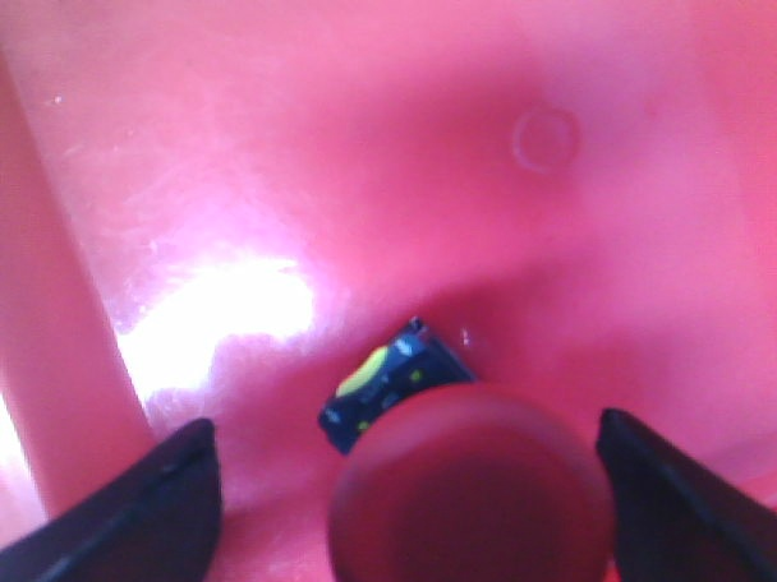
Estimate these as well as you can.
Starting from the current fingertip position, how should the arm move in the gripper frame to reach the red tray located at x=384, y=166? -> 0.3 in to the left, 1.8 in up, 2.4 in forward
What's the distance between the gripper's fingertips and the red button located at x=465, y=504? -> 1.4 in
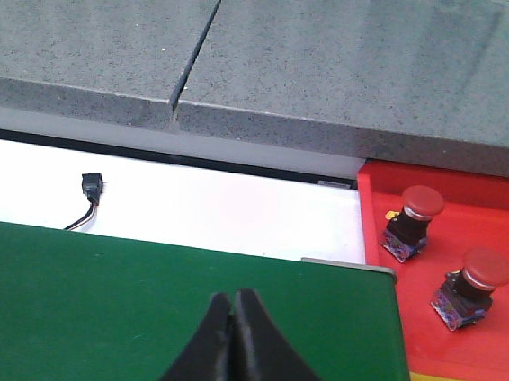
Starting from the current fingertip position, how should the arm move in the gripper frame to reach the red tray located at x=477, y=350? -> 8.2 in to the right, 7.2 in down, 8.8 in forward
What's the distance between the gripper's fingertips and the green belt located at x=81, y=305? -> 9.3 in
